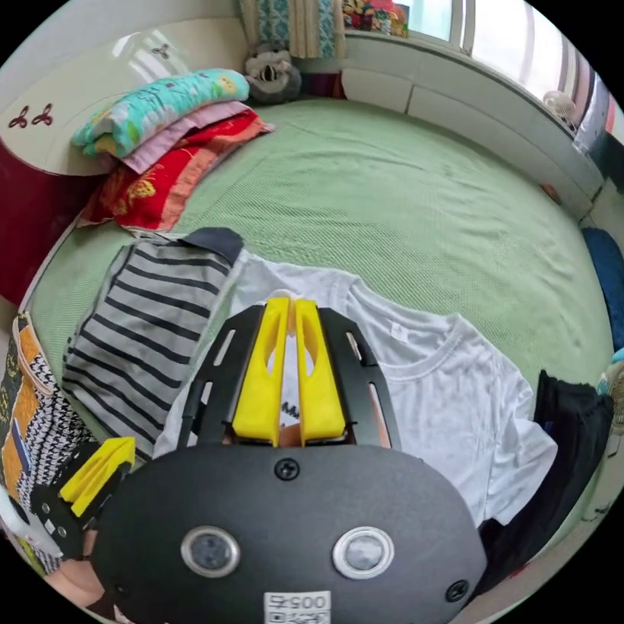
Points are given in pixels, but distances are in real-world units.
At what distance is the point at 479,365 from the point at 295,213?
41.6 centimetres

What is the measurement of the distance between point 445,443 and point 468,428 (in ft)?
0.148

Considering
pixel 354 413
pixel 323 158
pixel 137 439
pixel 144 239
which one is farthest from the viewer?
pixel 323 158

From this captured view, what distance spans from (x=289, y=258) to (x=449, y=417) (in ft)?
1.127

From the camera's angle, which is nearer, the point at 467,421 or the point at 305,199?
the point at 467,421

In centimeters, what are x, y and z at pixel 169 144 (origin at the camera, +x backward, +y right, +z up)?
(-35.7, -35.0, 42.5)

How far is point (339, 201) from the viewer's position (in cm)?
40.2

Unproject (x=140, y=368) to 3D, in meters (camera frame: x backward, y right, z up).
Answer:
(-0.233, -0.238, -0.081)

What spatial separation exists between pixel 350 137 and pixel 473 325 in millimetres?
656

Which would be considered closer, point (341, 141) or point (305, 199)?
point (305, 199)

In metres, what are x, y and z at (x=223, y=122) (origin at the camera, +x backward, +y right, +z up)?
(-0.457, -0.257, 0.577)

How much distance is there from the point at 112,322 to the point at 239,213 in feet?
1.022

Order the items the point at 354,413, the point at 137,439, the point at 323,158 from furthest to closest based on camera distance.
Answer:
the point at 323,158 → the point at 137,439 → the point at 354,413

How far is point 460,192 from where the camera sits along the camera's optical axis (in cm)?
46.5

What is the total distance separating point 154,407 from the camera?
8.65 inches

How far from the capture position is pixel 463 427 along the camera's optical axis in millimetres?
238

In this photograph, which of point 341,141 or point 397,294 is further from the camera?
point 341,141

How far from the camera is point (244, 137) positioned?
18.42 inches

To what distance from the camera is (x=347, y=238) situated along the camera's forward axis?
1.170ft

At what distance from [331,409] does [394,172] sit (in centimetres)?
60.7

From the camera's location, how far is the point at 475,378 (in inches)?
10.36

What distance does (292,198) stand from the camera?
40.6 centimetres

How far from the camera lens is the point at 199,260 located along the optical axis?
0.900ft
